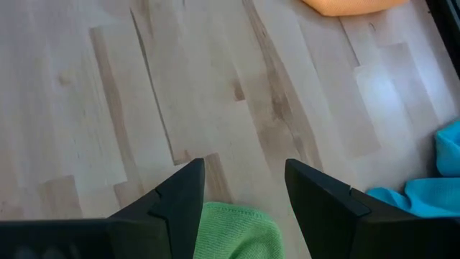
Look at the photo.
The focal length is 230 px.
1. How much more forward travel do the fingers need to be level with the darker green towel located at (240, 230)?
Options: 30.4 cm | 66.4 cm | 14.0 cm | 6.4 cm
6.4 cm
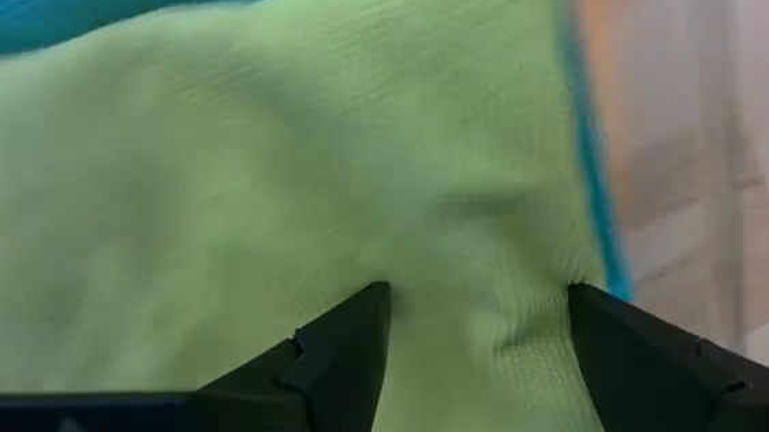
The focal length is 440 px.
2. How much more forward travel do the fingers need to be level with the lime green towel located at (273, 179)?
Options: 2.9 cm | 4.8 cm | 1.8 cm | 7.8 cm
1.8 cm
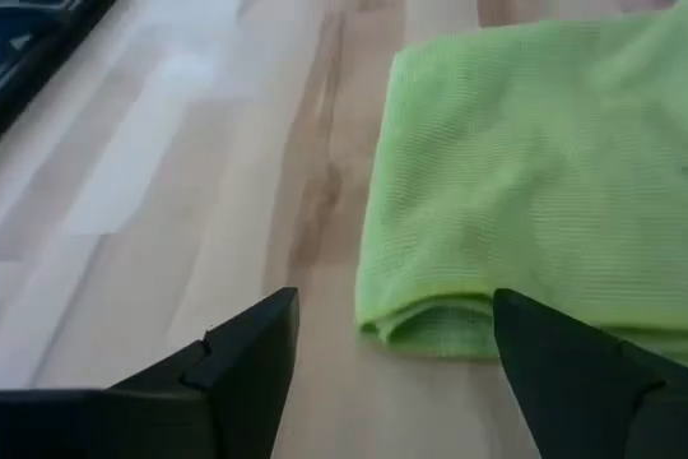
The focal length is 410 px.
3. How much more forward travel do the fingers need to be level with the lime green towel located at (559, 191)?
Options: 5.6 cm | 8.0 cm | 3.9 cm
3.9 cm
